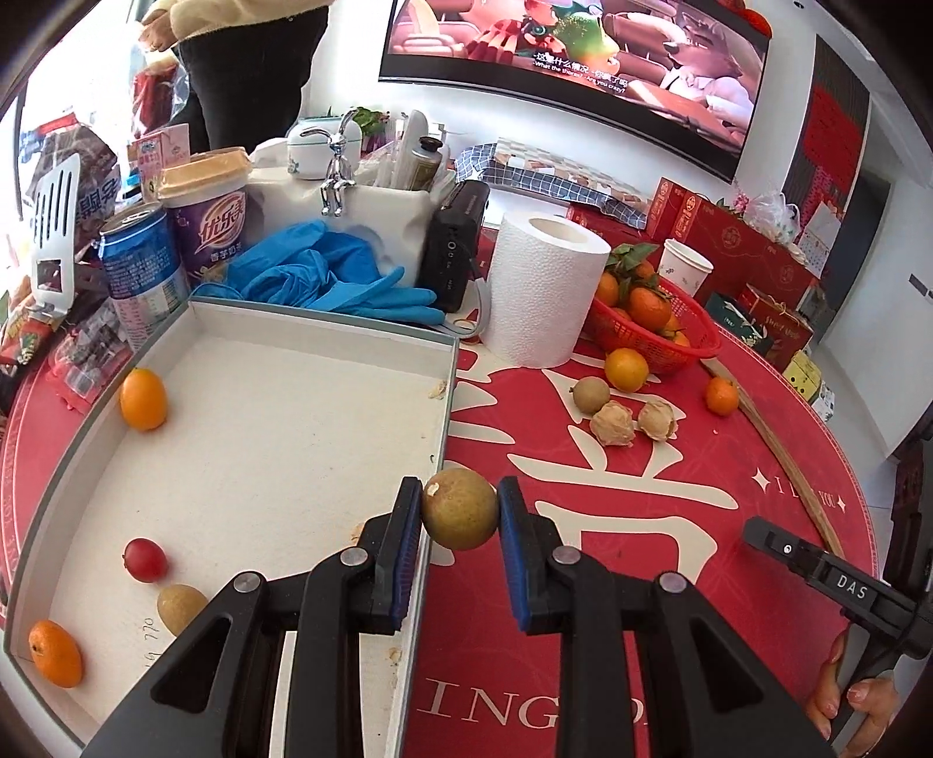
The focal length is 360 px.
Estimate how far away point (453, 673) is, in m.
0.121
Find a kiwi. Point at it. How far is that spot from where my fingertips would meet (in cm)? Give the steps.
Where the fingertips would meet: at (457, 491), depth ≈ 13.1 cm
Kiwi: at (458, 509), depth ≈ 10.6 cm
Forward = object depth - fingertip depth = 10.6 - 13.1 = -2.5 cm
Right of the fingertips ≈ 0.0 cm
Down from the fingertips ≈ -0.1 cm
Straight-line distance = sqrt(forward^2 + right^2 + down^2) = sqrt((-2.5)^2 + 0.0^2 + (-0.1)^2) = 2.5 cm
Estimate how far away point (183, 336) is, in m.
0.208
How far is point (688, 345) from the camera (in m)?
0.281
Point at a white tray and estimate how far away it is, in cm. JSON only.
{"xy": [293, 432], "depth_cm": 19.0}
